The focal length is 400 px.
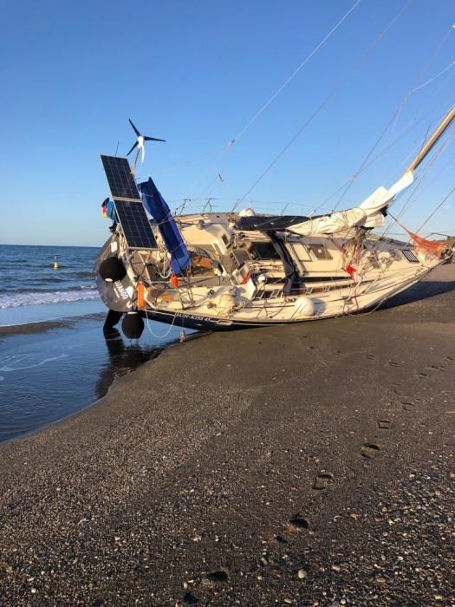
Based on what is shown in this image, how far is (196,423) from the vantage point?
20.2 ft

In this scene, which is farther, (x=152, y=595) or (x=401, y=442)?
(x=401, y=442)

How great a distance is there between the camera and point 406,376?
25.7 ft

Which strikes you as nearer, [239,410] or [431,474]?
[431,474]

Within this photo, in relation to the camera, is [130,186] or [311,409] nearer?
[311,409]

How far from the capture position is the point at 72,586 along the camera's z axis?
3.15 metres

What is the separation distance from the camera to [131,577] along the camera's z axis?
318 centimetres

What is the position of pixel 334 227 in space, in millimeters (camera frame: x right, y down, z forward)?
(3718, -2645, 13898)

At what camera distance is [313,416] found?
20.0 ft

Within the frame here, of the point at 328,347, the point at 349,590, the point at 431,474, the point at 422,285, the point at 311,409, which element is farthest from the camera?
the point at 422,285

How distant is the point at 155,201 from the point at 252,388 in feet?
24.8

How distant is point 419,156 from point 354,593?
50.3 ft

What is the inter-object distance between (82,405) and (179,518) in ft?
15.5

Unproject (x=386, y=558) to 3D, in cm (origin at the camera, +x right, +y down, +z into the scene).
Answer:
(126, 203, 318)

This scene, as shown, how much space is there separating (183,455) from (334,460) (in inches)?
74.3

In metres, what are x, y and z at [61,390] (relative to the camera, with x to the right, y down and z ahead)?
(-3.66, 1.92, 8.77)

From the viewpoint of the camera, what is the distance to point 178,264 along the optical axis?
12.3m

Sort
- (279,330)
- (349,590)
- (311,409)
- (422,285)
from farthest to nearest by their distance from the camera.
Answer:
(422,285), (279,330), (311,409), (349,590)

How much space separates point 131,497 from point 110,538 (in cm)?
63

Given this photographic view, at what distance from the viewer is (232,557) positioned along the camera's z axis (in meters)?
3.31

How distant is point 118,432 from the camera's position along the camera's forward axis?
6055 mm

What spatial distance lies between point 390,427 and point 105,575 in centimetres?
403

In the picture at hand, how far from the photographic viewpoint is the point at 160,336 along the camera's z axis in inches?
579
